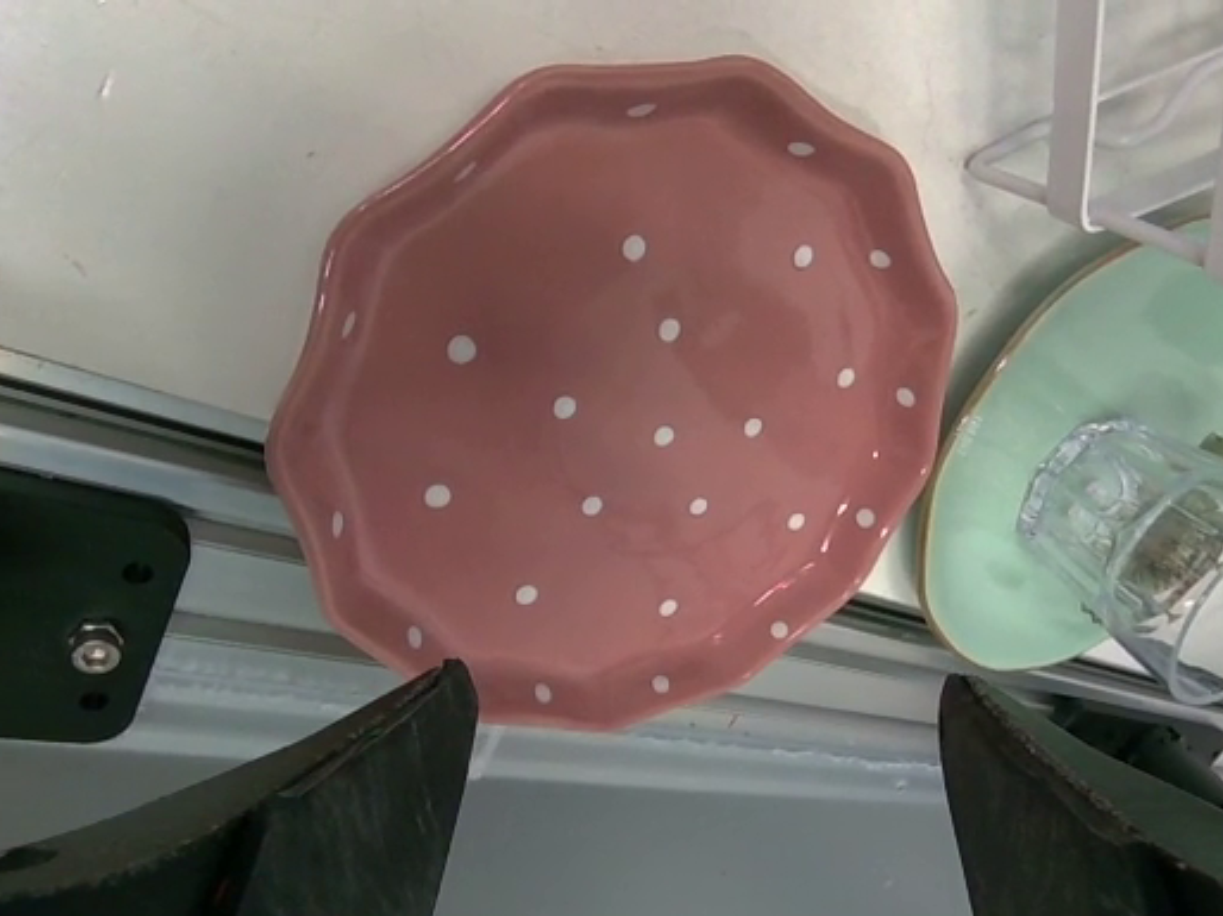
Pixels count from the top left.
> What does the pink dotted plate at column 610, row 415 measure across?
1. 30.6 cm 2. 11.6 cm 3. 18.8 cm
3.
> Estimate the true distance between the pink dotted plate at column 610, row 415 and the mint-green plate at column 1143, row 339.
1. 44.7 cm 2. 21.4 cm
2.
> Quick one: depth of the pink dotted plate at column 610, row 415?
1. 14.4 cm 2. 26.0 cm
2.
